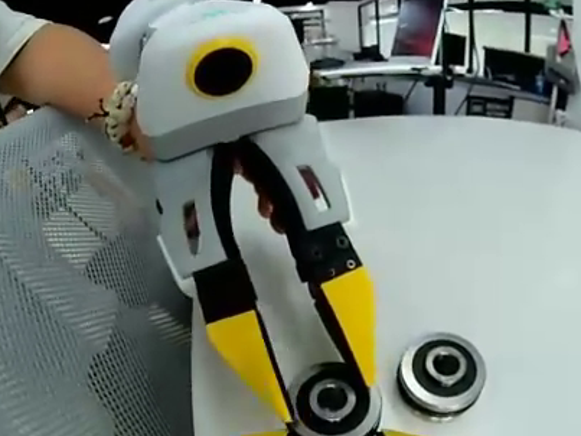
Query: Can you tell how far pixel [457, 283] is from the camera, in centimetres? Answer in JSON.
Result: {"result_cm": 17.8}
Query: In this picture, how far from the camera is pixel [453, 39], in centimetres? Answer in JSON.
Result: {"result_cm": 215.2}
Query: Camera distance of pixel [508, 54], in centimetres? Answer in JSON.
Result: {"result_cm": 223.6}
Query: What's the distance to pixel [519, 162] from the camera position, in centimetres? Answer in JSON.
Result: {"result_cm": 36.8}
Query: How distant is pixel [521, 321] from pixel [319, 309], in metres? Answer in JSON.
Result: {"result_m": 0.131}
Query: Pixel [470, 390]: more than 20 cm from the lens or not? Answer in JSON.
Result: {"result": false}
